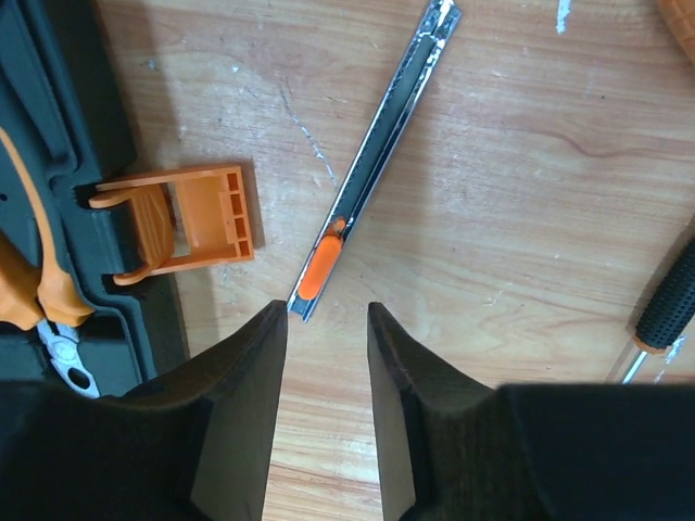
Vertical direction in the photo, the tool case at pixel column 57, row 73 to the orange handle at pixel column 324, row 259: down.
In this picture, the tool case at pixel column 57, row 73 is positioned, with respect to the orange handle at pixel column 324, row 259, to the left.
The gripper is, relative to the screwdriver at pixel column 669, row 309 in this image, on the left.
